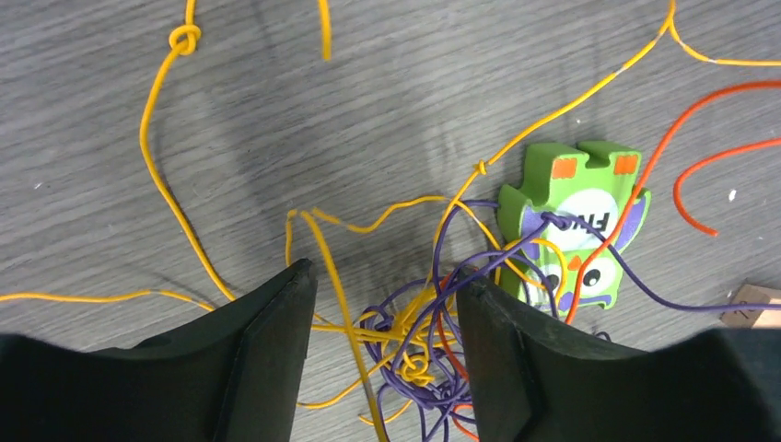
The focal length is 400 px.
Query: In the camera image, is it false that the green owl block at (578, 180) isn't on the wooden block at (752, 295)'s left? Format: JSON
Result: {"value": "yes"}
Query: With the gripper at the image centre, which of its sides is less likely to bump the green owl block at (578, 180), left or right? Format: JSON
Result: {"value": "left"}
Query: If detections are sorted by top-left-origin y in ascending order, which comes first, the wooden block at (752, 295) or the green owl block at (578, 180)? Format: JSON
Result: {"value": "the green owl block"}
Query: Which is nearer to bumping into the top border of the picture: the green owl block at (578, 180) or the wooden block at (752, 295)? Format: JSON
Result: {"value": "the green owl block"}
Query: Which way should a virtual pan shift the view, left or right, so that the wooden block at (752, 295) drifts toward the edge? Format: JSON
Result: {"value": "left"}
